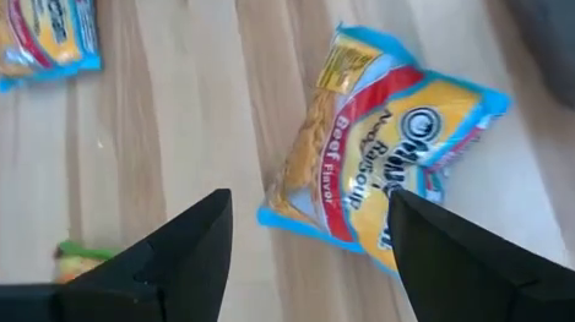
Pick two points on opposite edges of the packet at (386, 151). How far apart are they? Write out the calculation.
True size: about 11.4 cm
Edges: (345, 248), (423, 68)
Apparent size = sqrt((423 - 345)^2 + (248 - 68)^2) = 196 px
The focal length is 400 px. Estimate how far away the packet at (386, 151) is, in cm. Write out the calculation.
Depth = focal length * true size / apparent size = 400 * 11.4 / 196 = 23.3 cm
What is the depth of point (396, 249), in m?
0.099
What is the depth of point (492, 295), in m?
0.063
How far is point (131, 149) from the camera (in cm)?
34.3
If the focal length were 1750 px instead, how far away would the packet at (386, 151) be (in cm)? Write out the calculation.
Depth = focal length * true size / apparent size = 1750 * 11.4 / 196 = 101.8 cm
